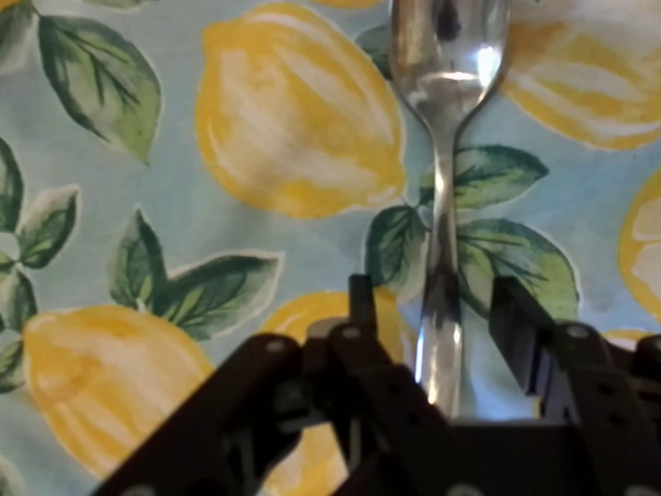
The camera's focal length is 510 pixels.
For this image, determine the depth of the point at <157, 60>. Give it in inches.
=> 7.1 inches
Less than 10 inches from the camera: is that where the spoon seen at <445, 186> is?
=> yep
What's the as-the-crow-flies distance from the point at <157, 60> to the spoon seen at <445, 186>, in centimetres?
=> 11.1 centimetres
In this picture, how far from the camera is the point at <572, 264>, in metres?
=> 0.173 metres
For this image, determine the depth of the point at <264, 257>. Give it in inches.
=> 7.2 inches
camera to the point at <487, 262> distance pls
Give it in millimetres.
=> 175 millimetres
